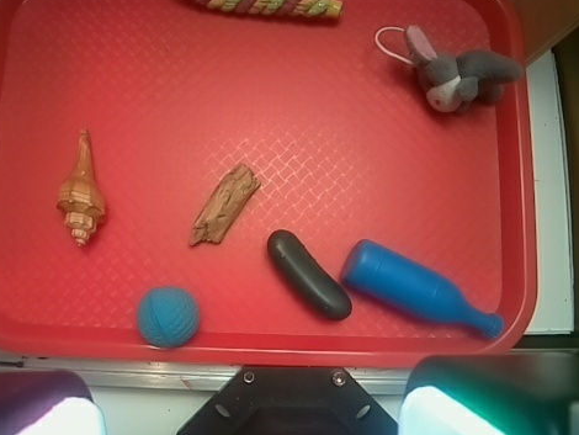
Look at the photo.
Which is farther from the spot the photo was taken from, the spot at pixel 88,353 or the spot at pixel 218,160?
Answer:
the spot at pixel 218,160
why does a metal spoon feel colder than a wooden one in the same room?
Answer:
metal conducts heat away from your hand faster than wood does, so it feels colder even at the same temperature.
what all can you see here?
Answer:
there's a red tray with a seashell, a piece of wood, a blue ball, a blue bottle, a dark rounded oblong thing, a grey plush animal and part of a colourful twisted stick.
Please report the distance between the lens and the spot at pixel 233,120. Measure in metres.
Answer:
0.318 metres
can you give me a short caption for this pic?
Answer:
a handful of odd little objects spread out on a red tray, seen from above.
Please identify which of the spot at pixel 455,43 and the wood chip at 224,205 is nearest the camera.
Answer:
the wood chip at 224,205
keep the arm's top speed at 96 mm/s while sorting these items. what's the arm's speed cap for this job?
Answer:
96 mm/s
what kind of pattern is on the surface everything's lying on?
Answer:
it has a criss-cross, diamond-like textured pattern.
